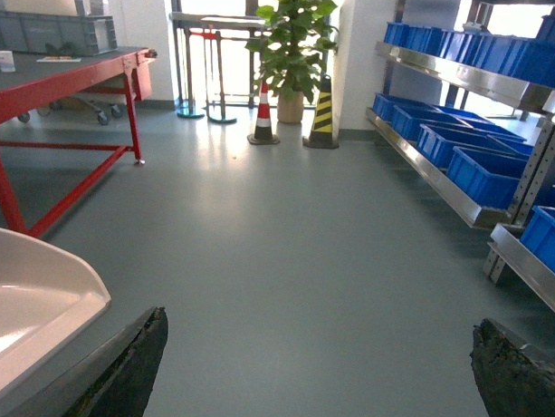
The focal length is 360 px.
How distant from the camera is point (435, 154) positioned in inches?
84.08

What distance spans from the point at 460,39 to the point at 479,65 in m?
0.296

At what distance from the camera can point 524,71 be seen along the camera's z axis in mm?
1483

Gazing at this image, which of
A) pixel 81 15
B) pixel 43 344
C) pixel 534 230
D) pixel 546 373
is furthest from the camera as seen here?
pixel 81 15

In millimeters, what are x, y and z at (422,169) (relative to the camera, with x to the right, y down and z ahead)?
(902, -239, 2231)

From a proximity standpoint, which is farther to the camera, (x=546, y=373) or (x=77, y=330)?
(x=77, y=330)

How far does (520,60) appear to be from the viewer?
1.465m

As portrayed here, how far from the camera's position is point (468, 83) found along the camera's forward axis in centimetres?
176.6

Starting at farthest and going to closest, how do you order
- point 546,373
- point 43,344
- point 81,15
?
1. point 81,15
2. point 43,344
3. point 546,373

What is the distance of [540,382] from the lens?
70mm

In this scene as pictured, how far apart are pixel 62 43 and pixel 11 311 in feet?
8.596

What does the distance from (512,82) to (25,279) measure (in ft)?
5.760

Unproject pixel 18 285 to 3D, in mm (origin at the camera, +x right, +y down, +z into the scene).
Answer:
(-204, 60, 286)

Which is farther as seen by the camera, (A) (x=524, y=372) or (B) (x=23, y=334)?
(B) (x=23, y=334)

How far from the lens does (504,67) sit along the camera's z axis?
5.082 feet

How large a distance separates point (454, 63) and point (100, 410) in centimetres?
222.9

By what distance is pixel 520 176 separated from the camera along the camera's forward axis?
204.3cm

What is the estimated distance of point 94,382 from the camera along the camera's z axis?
0.234ft

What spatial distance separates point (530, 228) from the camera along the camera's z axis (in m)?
1.389

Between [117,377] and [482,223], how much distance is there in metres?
1.894

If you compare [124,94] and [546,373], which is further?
[124,94]

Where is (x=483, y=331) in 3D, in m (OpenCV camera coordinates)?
(0.064, 0.038, 0.110)

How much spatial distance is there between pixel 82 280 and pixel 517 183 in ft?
6.258
